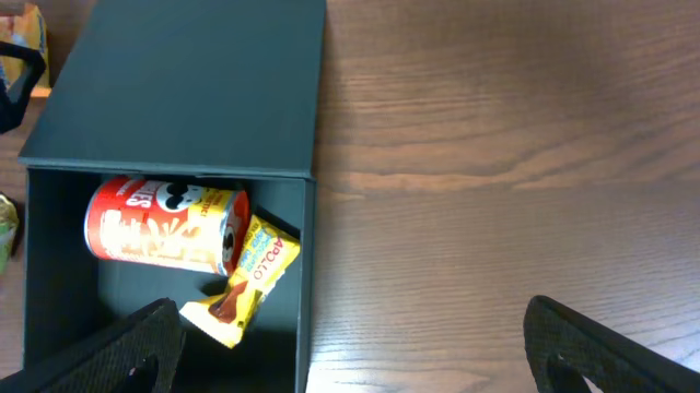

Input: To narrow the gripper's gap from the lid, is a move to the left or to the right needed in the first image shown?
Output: left
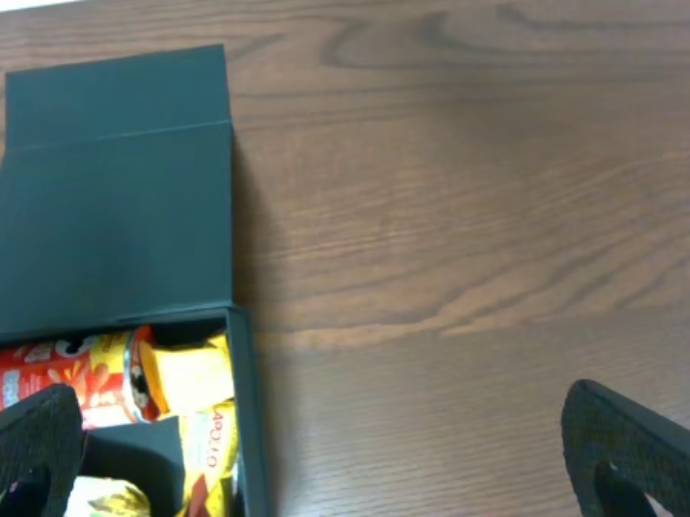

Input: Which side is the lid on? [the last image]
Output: left
